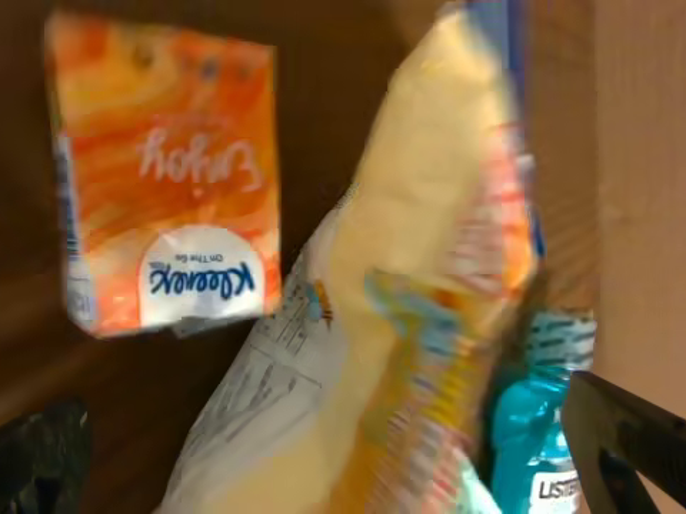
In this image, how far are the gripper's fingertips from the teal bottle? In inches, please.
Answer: 7.9 inches
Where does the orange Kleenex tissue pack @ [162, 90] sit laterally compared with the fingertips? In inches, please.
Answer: left by 1.5 inches
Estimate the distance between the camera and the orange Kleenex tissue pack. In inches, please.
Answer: 4.6 inches
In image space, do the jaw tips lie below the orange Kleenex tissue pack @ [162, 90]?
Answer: yes
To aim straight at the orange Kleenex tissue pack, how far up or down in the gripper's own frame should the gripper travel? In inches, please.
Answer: up by 2.4 inches
